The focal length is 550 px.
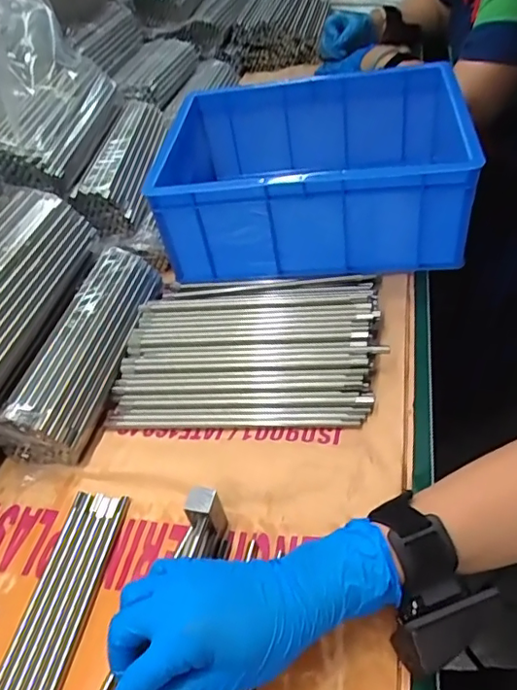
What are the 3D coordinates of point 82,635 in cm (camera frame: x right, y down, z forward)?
(-12.5, 20.5, 39.1)

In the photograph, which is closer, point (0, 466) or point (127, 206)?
point (0, 466)

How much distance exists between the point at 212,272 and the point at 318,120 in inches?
10.62

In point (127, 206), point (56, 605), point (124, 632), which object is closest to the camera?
point (124, 632)

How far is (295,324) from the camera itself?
0.54 m

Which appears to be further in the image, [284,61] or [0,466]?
[284,61]

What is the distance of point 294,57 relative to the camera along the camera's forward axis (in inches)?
45.92

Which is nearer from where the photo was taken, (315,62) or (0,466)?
(0,466)

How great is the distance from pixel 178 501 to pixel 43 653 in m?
0.14

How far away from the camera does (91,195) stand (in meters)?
0.62

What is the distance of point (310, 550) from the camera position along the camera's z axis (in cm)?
34.8

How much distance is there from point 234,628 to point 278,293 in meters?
0.35

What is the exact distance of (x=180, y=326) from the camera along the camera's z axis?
0.57 meters

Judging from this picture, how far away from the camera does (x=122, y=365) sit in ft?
1.77

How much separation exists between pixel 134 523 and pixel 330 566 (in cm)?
18.5

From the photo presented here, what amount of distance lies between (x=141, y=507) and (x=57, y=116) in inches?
18.27

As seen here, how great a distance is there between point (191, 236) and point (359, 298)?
0.20 meters

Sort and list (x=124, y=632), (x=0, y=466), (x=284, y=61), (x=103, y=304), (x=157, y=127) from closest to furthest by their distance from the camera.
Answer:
(x=124, y=632) → (x=0, y=466) → (x=103, y=304) → (x=157, y=127) → (x=284, y=61)

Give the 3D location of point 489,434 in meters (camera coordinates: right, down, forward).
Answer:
(0.748, 0.291, 1.793)

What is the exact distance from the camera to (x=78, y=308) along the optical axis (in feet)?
1.77

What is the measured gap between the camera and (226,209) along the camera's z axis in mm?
576

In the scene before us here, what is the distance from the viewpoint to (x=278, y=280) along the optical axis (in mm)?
621

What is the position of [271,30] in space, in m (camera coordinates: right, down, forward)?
(0.027, -0.654, 1.150)
